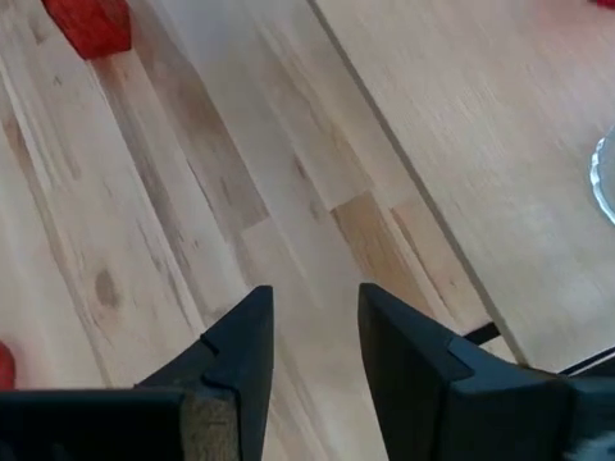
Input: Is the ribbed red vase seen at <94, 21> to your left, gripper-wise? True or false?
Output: True
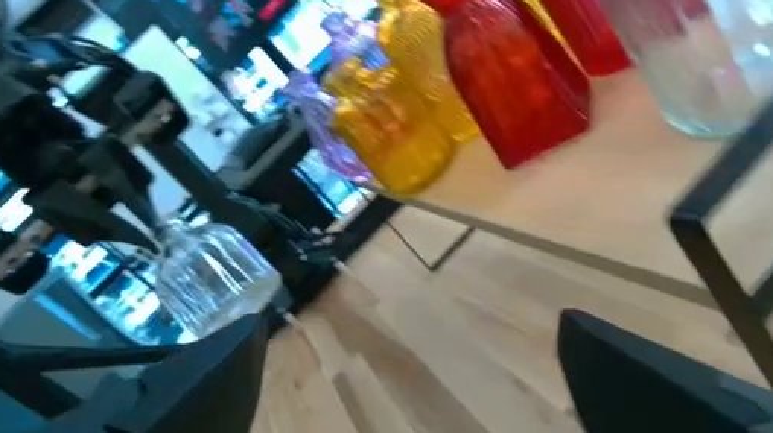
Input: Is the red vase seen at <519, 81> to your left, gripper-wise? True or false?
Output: False
